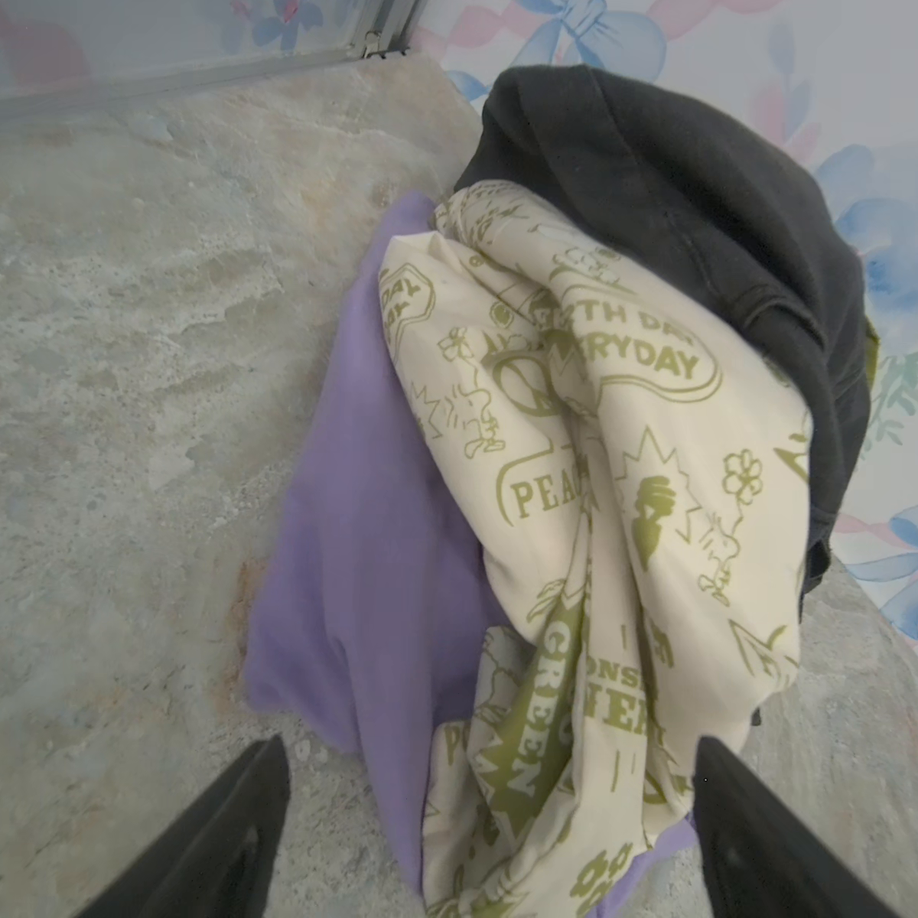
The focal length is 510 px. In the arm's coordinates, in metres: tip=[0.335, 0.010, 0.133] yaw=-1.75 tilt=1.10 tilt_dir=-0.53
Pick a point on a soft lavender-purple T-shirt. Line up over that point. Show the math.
Soft lavender-purple T-shirt: at (352, 517)
Spot straight below the gripper: (287, 780)
Gap right in the picture ≈ -0.006 m (measured in the arm's xy plane; from this camera angle, the point appears right of the landing spot)
Gap up in the picture ≈ 0.074 m
Picture right, in the arm's axes = (cos(yaw), sin(yaw)) = (cos(-1.75), sin(-1.75)) = (-0.178, -0.984)
Picture up, in the arm's axes = (-sin(yaw), cos(yaw)) = (0.984, -0.178)
Move = gap right * picture right + gap up * picture up = -0.006 * (-0.178, -0.984) + 0.074 * (0.984, -0.178) = (0.074, -0.007) m
New position = tip + move = (0.335, 0.010) + (0.074, -0.007) = (0.409, 0.003) m
Length of the move = sqrt(0.074^2 + (-0.007)^2) = 0.074 m
Lined up already (within 0.02 m)? 0.074 >= 0.02, so no
